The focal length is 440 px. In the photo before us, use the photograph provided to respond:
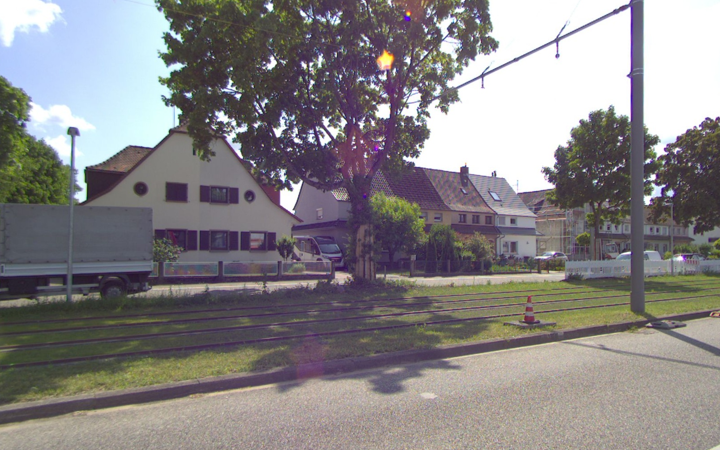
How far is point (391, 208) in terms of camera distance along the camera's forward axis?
3453 cm

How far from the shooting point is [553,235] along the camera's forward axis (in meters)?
54.8

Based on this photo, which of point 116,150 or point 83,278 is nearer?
point 83,278

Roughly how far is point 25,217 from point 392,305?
10.3m

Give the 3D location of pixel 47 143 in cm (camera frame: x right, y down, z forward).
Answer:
(-2843, -713, 3982)

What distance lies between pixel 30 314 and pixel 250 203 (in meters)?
19.7

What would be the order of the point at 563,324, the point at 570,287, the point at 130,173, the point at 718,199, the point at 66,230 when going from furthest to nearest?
1. the point at 718,199
2. the point at 130,173
3. the point at 570,287
4. the point at 66,230
5. the point at 563,324

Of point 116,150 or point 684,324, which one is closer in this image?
point 684,324

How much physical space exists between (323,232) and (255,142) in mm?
18619

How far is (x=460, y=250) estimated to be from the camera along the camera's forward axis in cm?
3266

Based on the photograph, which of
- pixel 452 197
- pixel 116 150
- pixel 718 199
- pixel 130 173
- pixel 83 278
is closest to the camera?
pixel 83 278

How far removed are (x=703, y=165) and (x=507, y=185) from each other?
2063 cm

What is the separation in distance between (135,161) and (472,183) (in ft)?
118

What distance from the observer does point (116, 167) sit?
2666cm

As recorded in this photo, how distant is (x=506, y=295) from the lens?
48.0 ft

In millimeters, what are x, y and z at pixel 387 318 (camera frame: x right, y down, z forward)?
(608, 2037, 9917)

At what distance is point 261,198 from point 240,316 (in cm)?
2060

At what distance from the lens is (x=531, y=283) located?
1949cm

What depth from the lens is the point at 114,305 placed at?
11.2 metres

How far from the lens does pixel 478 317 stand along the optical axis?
9.88m

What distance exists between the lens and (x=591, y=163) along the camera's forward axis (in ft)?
94.0

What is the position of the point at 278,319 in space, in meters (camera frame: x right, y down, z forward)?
(-1.81, 2.00, 9.66)

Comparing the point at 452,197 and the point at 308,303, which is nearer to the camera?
the point at 308,303
